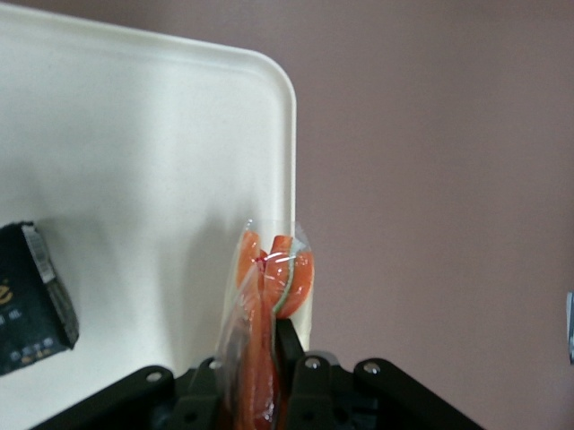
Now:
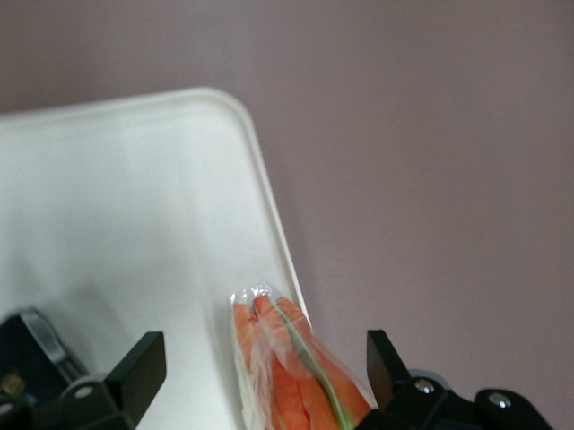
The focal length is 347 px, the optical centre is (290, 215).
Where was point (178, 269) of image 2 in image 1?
[186, 224]
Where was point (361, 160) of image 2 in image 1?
[382, 173]
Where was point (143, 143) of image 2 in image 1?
[186, 87]
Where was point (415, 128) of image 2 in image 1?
[437, 159]
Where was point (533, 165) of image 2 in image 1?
[520, 225]
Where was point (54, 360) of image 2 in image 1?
[46, 282]
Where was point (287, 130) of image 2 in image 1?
[326, 121]
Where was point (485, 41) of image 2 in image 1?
[521, 99]
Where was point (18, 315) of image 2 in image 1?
[18, 226]
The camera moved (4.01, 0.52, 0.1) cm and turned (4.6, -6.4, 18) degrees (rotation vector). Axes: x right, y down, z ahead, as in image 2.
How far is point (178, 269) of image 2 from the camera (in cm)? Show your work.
Match in image 1: (186, 224)
Lens distortion: small
Without the rotation = (186, 224) rotated by (-4.6, 6.4, -18) degrees = (238, 276)
Disparity in x = 238 − 178 = 60 px
Pixels from centre = 238 − 290 = -52 px
Depth = (focal length × move right − pixels from centre × move ahead) / disparity = (347 × 4.01 − (-52) × 0.1) / 60 = (1391.47 − (-5.2)) / 60 = 1396.67 / 60 = 23.3 cm
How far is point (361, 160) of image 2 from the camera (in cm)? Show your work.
Match in image 1: (382, 173)
Lens distortion: small
Without the rotation = (382, 173) rotated by (-4.6, 6.4, -18) degrees = (409, 167)
Disparity in x = 409 − 361 = 48 px
Pixels from centre = 409 − 290 = 119 px
Depth = (focal length × move right − pixels from centre × move ahead) / disparity = (347 × 4.01 − 119 × 0.1) / 48 = (1391.47 − 11.9) / 48 = 1379.57 / 48 = 28.7 cm
